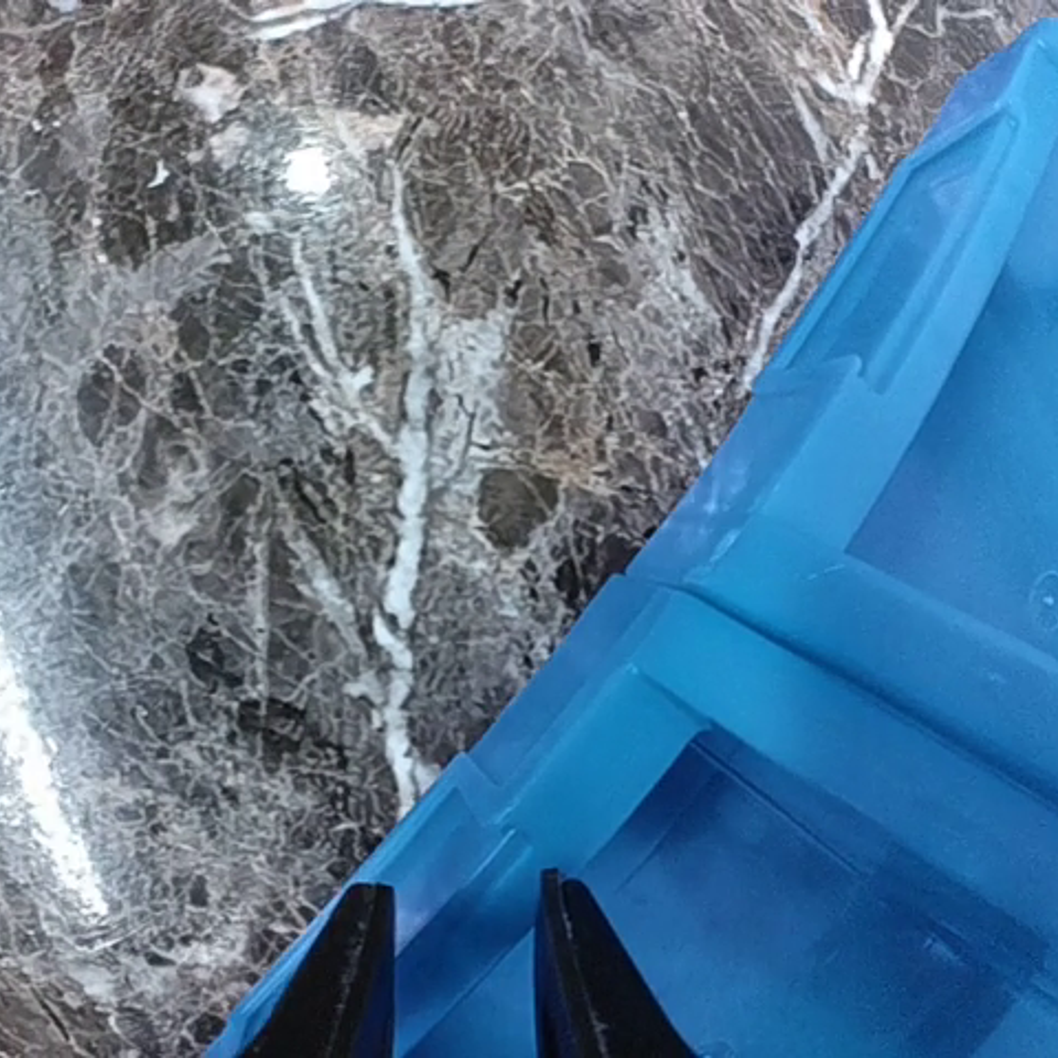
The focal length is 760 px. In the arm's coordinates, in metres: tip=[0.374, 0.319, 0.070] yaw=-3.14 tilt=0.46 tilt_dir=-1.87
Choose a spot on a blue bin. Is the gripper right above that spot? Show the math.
Blue bin: at (851, 754)
Spot straight below the gripper: (464, 914)
Gap right in the image ≈ 0.040 m
Gap up in the image ≈ 0.027 m
Image right, in the arm's axes = (cos(yaw), sin(yaw)) = (cos(-3.14), sin(-3.14)) = (-1.000, -0.002)
Image up, in the arm's axes = (-sin(yaw), cos(yaw)) = (0.002, -1.000)
Move = gap right × image right + gap up × image up = 0.040 × (-1.000, -0.002) + 0.027 × (0.002, -1.000) = (-0.040, -0.027) m
Target = tip + move = (0.374, 0.319) + (-0.040, -0.027) = (0.334, 0.292) m
Length of the move = √((-0.040)² + (-0.027)²) = 0.048 m
Lined up (within 0.02 m)? 0.048 ≥ 0.02, so no
